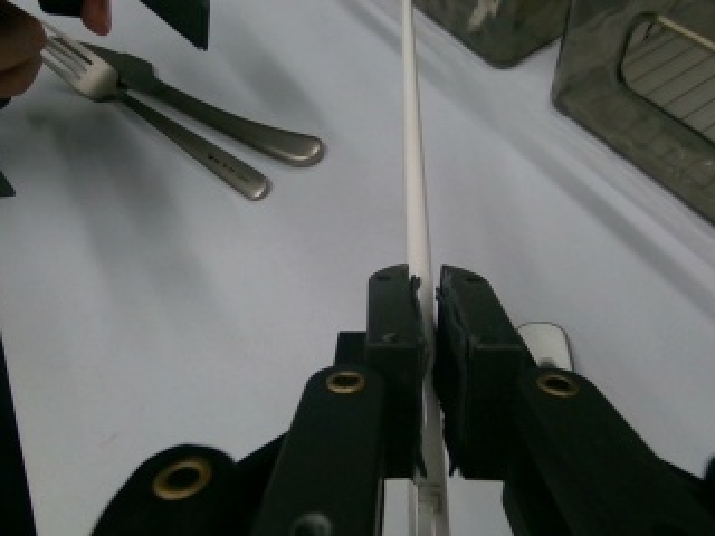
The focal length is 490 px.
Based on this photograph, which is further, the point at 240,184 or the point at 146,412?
the point at 240,184

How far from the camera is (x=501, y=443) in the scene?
2.80 inches

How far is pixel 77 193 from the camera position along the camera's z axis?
25.4cm

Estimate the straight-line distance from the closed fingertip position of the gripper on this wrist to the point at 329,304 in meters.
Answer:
0.086

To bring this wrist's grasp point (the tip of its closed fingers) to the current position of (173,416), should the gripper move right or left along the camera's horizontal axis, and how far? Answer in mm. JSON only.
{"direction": "left", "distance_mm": 81}

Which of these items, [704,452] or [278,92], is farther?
[278,92]

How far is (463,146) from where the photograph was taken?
0.735 ft

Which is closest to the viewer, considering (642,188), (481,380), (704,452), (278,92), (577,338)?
(481,380)

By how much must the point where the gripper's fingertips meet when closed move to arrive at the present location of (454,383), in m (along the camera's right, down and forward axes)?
(0.003, 0.012, -0.033)

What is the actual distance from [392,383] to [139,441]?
145 mm

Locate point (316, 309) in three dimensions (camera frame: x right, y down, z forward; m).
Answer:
(-0.016, 0.016, 0.194)

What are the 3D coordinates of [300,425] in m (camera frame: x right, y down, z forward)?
(-0.007, 0.019, 0.059)

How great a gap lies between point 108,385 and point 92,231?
0.083 meters

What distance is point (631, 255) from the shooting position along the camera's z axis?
0.595 feet

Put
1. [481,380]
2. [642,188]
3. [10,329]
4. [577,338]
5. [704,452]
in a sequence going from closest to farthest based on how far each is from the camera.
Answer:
[481,380]
[704,452]
[577,338]
[642,188]
[10,329]

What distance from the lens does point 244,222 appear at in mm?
224

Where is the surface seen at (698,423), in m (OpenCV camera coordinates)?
(0.108, 0.049, 0.148)

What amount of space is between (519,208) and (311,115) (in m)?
0.119

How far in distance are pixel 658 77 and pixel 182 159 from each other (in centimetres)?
21.5

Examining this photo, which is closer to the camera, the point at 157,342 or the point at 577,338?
the point at 577,338

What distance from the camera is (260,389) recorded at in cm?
18.2

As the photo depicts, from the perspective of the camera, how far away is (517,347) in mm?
70

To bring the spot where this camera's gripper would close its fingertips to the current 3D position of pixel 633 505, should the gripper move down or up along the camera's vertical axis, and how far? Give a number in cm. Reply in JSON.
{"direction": "down", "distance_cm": 1.6}

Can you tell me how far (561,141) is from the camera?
0.706 feet

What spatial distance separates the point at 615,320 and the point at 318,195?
13.3cm

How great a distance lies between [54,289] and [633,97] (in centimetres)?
25.8

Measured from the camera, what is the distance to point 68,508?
0.172m
